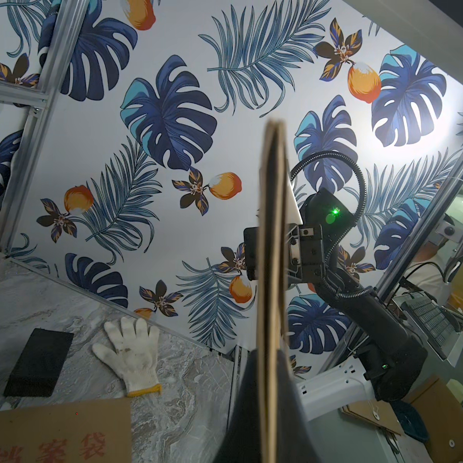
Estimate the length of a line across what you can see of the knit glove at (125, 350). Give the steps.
Real size ≈ 18.9 cm
Edges: (125, 317), (127, 392)
Size in pixels = √((127 - 125)² + (392 - 317)²) = 75 px
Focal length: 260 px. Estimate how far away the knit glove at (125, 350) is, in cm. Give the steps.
Depth = focal length × real size / size in pixels = 260 × 18.9 / 75 = 65.5 cm
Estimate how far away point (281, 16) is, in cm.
62.1
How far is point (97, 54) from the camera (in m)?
0.637
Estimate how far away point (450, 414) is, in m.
1.144
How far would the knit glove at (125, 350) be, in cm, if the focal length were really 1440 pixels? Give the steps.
Depth = focal length × real size / size in pixels = 1440 × 18.9 / 75 = 362.9 cm
